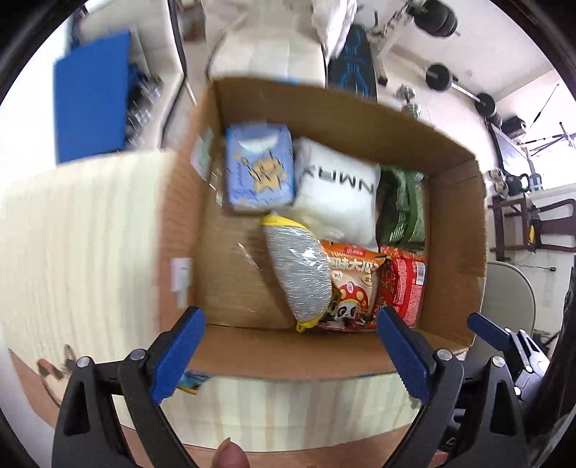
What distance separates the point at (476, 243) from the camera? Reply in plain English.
Estimated at 20.4cm.
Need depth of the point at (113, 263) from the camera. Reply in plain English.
I'd estimate 23.5cm.
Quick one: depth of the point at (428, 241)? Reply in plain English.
Around 29.2cm.
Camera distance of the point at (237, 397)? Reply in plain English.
25.2cm from the camera.
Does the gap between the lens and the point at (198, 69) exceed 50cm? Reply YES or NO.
YES.
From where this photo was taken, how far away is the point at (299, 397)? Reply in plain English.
26.5cm, roughly.
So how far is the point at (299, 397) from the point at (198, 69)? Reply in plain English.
Around 152.8cm.
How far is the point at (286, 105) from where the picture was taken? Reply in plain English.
Roughly 21.1cm.
